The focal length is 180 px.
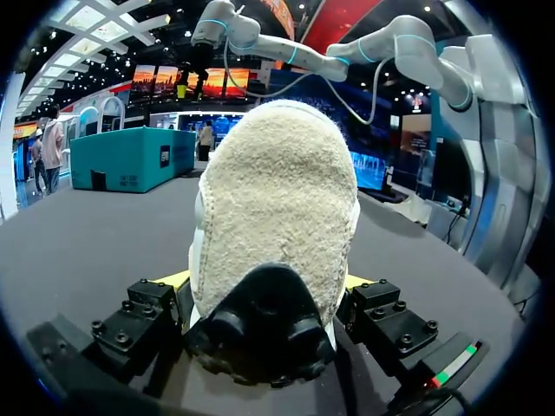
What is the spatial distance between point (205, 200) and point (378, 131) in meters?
3.04

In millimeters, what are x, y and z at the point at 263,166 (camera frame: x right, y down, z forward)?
(-3, -16, 71)

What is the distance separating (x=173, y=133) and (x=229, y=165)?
470 mm

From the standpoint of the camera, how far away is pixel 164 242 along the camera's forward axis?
0.583ft

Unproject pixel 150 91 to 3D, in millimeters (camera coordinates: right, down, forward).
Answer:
(-4030, -3854, 4162)

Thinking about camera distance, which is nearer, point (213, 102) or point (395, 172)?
point (395, 172)

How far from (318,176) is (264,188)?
2.2 cm

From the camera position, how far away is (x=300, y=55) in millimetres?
494

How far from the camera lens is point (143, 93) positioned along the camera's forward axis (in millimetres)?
4102

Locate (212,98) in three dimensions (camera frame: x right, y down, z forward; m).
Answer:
(-1.925, -3.559, 5.001)

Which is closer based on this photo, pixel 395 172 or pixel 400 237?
pixel 400 237

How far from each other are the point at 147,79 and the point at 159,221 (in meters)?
6.97

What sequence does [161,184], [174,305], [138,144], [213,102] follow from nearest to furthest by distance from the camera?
[174,305] → [138,144] → [161,184] → [213,102]

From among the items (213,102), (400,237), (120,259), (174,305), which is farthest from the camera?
(213,102)

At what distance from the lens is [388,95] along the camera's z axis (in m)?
4.21

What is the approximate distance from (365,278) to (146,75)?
286.93 inches

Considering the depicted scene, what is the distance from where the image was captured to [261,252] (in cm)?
6.6

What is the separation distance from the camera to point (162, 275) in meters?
0.13

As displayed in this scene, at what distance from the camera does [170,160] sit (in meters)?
0.43

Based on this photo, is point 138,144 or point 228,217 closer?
point 228,217

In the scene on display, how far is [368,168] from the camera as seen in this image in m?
2.53

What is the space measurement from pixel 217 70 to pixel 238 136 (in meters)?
6.60

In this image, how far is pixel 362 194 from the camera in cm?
54.0
